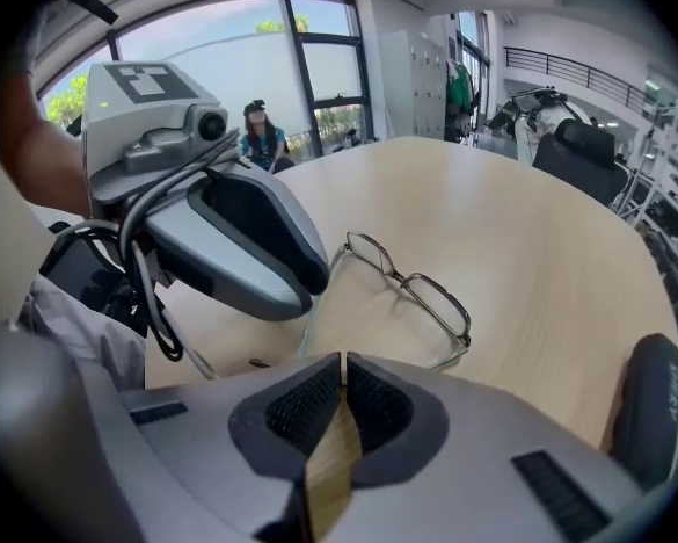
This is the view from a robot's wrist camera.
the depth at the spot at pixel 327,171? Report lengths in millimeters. 406 mm.
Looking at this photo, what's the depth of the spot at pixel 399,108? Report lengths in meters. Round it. I'd say 1.59 m.
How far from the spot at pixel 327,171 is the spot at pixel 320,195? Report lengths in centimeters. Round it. Best guess: 15 cm.
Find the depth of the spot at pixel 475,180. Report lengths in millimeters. Around 282 mm.
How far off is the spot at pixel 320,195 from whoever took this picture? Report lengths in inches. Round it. 12 in from the camera.
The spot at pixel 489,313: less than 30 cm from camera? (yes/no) yes
